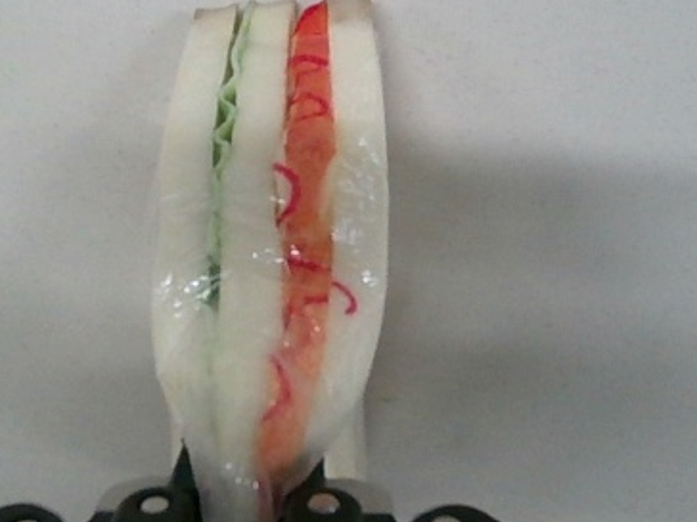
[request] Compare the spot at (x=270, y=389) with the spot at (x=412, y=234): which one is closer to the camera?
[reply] The spot at (x=270, y=389).
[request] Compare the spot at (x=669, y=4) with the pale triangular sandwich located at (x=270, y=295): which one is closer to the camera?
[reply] The pale triangular sandwich located at (x=270, y=295).
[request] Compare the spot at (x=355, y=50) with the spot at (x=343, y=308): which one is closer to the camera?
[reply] The spot at (x=343, y=308).
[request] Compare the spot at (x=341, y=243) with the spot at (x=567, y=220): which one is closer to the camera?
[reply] The spot at (x=341, y=243).
